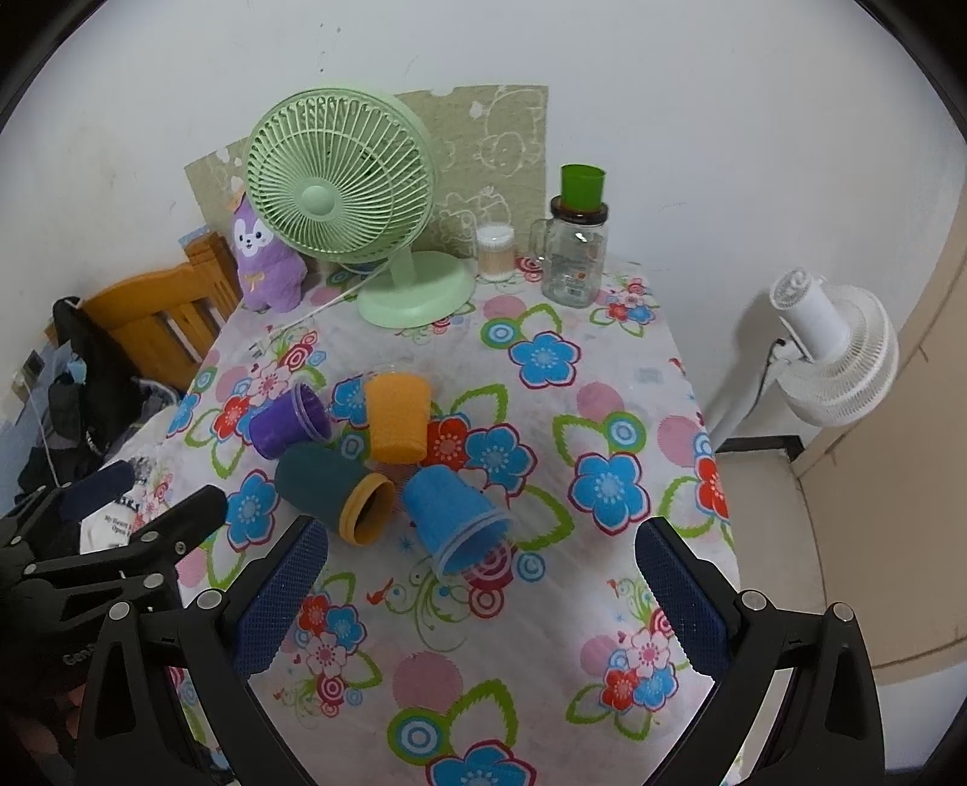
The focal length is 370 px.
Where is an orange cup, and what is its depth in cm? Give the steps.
Position in the image: (397, 399)
Endpoints: (397, 372), (397, 464)
Span in the image = 464 - 372 = 92 px
Actual span ≈ 8.5 cm
Distance = focal length × actual span / span in the image = 370 × 8.5 / 92 = 34.2 cm
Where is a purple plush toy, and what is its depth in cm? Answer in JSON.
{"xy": [270, 268], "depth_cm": 47.6}
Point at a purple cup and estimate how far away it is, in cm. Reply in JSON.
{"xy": [297, 416], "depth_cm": 32.6}
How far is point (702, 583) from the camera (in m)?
0.071
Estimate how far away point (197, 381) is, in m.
0.460
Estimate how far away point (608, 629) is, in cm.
25.8
